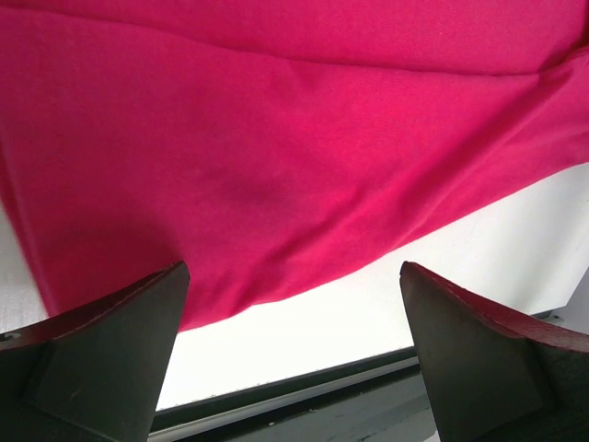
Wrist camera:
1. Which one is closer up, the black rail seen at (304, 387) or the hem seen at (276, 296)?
The hem
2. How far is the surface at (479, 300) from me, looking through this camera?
9.8 centimetres
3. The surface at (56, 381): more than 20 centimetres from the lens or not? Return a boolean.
False
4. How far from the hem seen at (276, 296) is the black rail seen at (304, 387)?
9.9 centimetres
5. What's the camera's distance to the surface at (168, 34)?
11.6 centimetres
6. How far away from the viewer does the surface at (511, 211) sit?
33.4 centimetres
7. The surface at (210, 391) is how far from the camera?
19.6 centimetres
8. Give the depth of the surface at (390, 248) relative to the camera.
23.2 centimetres
